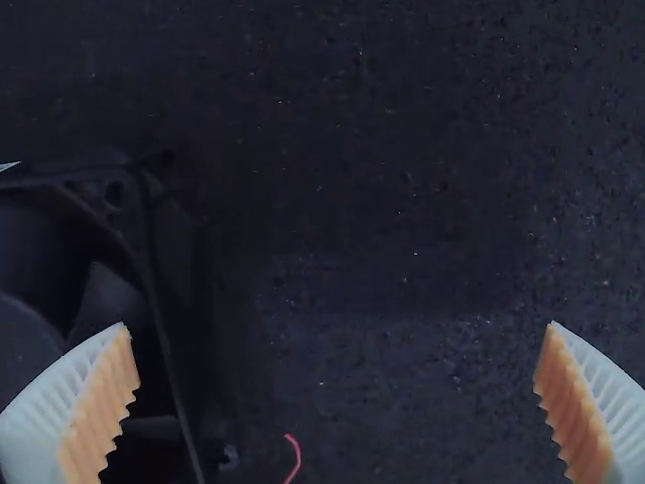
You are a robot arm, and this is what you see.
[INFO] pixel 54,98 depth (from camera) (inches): 4.7
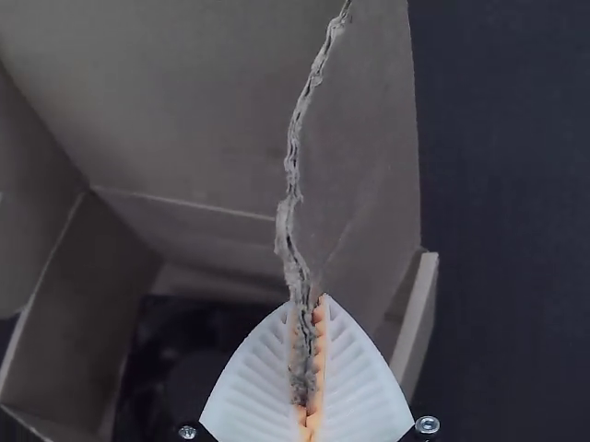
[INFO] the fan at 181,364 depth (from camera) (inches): 10.7
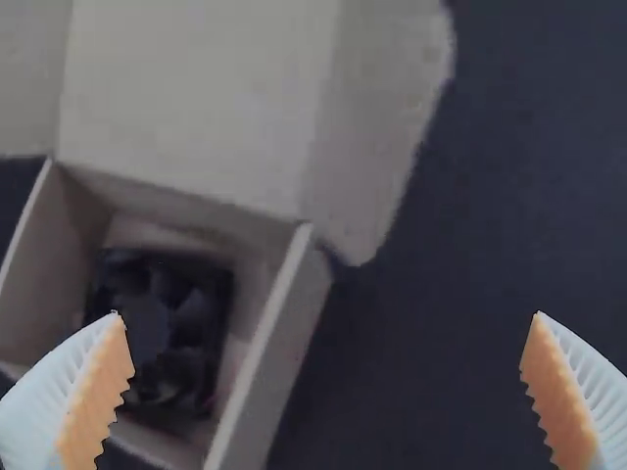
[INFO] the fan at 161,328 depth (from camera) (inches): 10.9
